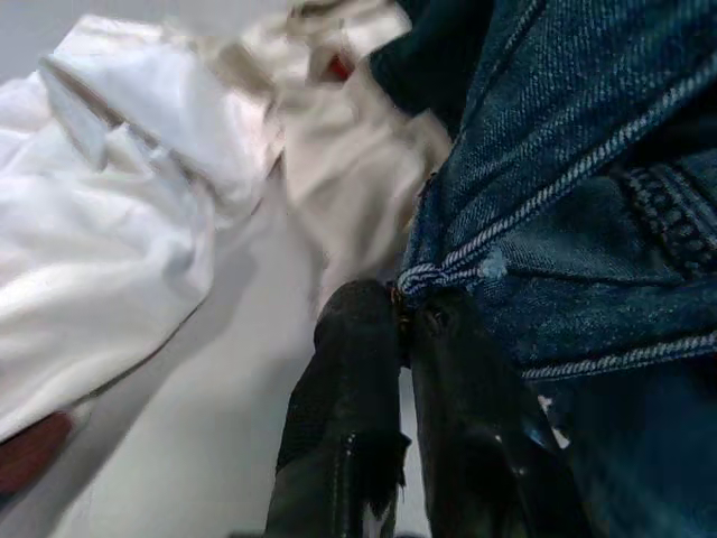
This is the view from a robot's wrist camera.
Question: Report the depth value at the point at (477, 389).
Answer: 6.3cm.

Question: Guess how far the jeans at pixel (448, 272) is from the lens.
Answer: 8.7cm.

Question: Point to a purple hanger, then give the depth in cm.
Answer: This photo doesn't show any purple hanger.

